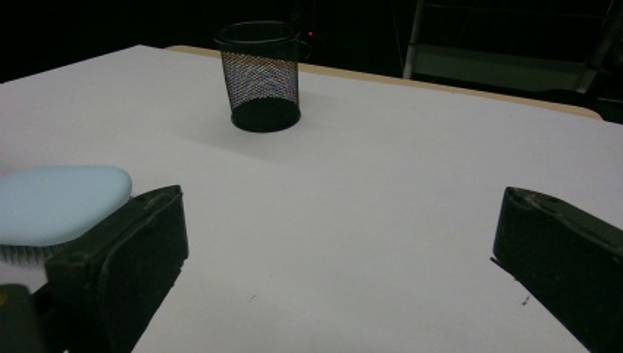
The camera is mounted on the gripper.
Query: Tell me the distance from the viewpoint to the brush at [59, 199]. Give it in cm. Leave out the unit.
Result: 20.1
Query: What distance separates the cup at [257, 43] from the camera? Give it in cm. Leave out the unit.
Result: 29.5
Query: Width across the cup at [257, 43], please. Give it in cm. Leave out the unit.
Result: 7.5
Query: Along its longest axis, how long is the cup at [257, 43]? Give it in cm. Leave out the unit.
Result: 12.8
